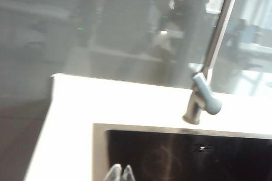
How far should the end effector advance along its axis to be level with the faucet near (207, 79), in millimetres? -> About 392 millimetres along the axis.
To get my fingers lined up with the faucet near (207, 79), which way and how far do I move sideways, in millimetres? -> Estimate: 149 millimetres right.
